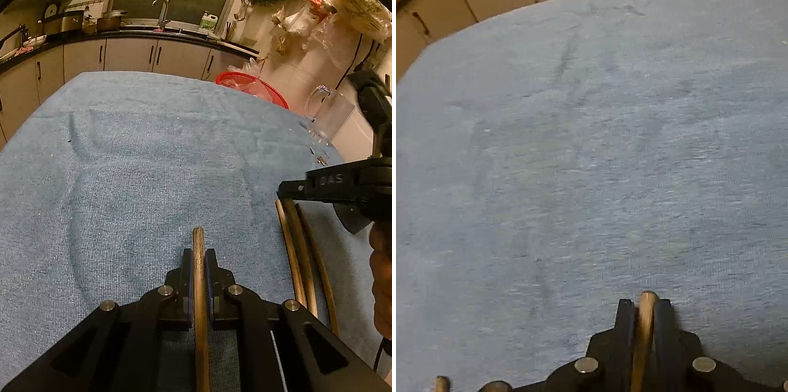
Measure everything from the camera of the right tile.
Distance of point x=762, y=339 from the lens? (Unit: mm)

99 mm.

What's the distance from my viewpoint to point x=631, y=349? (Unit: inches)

3.3 in.

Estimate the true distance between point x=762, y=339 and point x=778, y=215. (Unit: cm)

6.1 cm.

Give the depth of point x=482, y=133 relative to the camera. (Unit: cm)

20.7 cm.

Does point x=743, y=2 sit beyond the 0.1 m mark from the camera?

Yes.

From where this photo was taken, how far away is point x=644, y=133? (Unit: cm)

16.6 cm.

